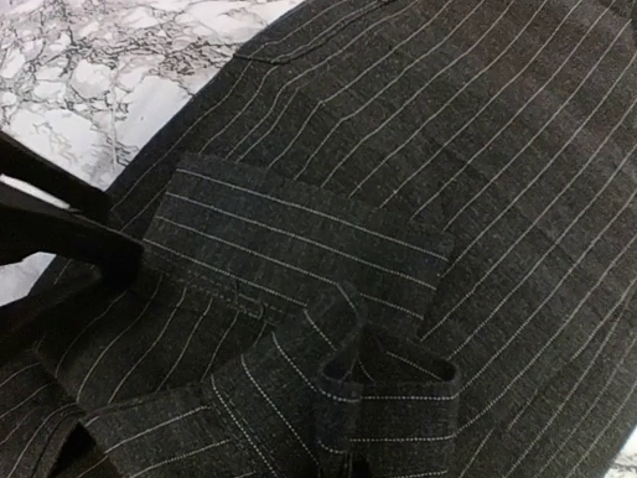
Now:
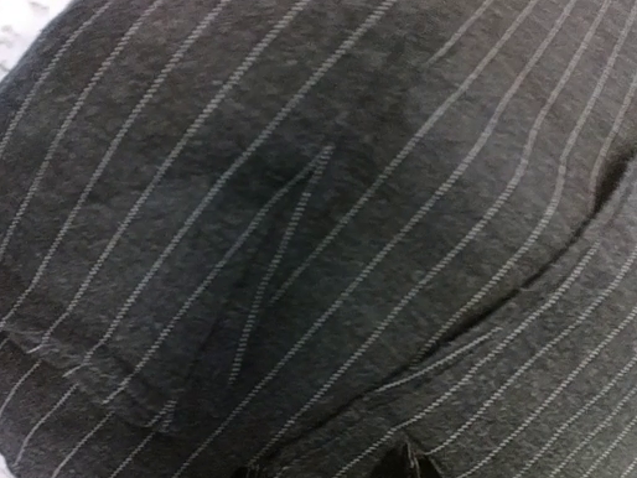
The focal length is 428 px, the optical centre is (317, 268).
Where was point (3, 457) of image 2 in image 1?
out of view
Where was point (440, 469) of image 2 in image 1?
on the gripper
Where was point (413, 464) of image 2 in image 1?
on the gripper
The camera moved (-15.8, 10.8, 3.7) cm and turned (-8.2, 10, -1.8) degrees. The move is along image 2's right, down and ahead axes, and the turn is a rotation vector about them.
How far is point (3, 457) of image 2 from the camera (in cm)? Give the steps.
Match in image 1: out of view, so can't triangulate
Estimated depth ≈ 9.6 cm
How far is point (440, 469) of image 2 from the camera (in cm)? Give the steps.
Match in image 1: it moves with the camera, so can't triangulate
Estimated depth ≈ 9.4 cm
